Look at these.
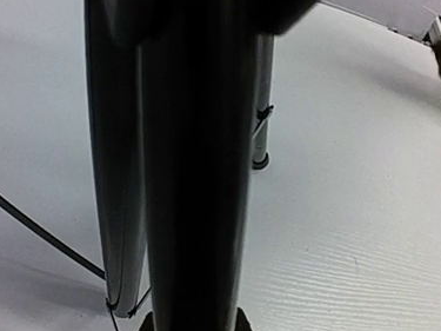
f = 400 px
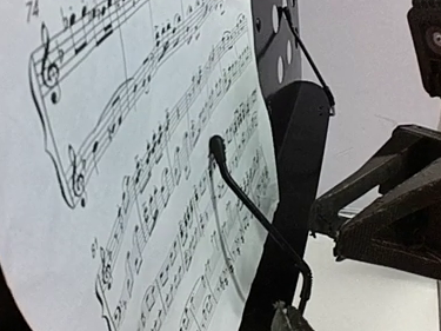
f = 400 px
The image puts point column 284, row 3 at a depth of 32 cm.
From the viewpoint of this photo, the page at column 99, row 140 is 8 cm away.
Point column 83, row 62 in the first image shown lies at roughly 38 cm from the camera.
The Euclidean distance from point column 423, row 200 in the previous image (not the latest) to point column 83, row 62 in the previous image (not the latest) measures 38 cm.
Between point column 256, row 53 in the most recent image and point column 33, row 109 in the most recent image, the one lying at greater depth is point column 256, row 53 in the most recent image.
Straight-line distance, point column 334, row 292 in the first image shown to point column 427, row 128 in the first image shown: 25 cm.
